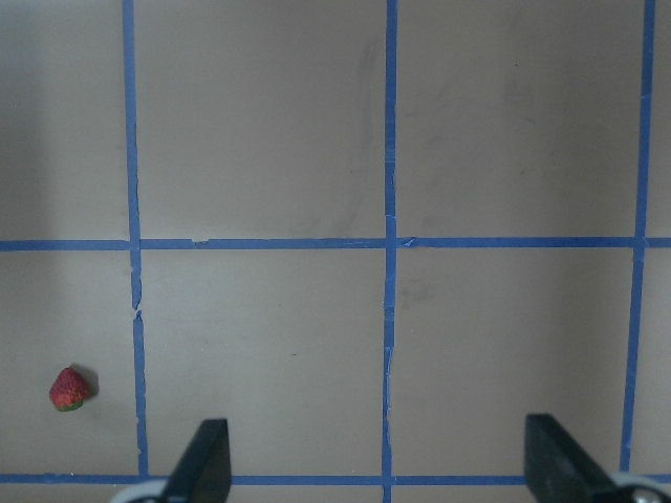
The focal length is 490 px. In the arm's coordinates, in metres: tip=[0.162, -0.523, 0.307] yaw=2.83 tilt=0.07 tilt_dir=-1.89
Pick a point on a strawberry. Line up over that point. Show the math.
Strawberry: pixel (68, 392)
Spot straight below the gripper: (353, 303)
Gap right in the image ≈ -0.267 m
Gap up in the image ≈ -0.074 m
Image right, in the arm's axes = (cos(yaw), sin(yaw)) = (cos(2.83), sin(2.83)) = (-0.952, 0.307)
Image up, in the arm's axes = (-sin(yaw), cos(yaw)) = (-0.307, -0.952)
Move = gap right × image right + gap up × image up = -0.267 × (-0.952, 0.307) + (-0.074) × (-0.307, -0.952) = (0.277, -0.012) m
New position = tip + move = (0.162, -0.523) + (0.277, -0.012) = (0.439, -0.535) m
Distance to move = √(0.277² + (-0.012)²) = 0.277 m
Lined up already (within 0.02 m)? 0.277 ≥ 0.02, so no
